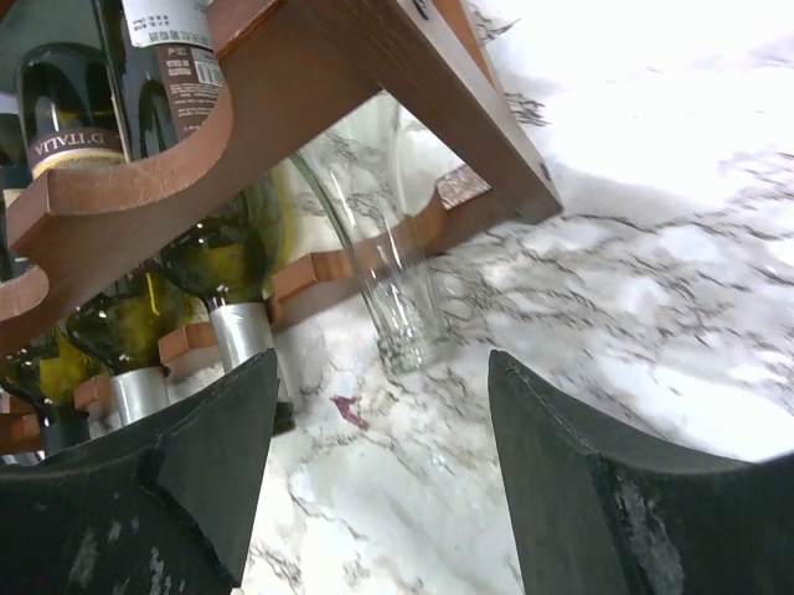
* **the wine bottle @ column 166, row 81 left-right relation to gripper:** Left
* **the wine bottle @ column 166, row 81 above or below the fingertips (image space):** Above
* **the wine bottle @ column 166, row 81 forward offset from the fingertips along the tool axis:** 166 mm
